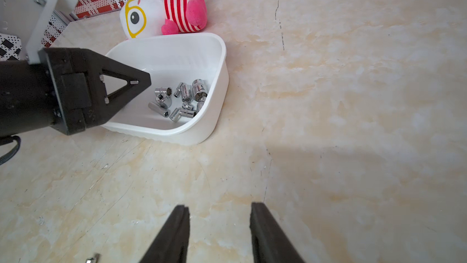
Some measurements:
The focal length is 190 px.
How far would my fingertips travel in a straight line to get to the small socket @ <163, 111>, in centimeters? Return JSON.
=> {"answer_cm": 24.4}
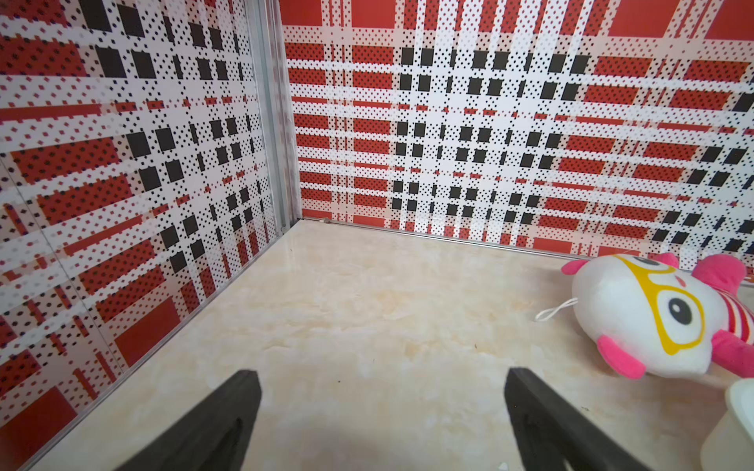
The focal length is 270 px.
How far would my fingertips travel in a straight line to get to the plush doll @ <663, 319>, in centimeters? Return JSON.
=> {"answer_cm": 29.4}
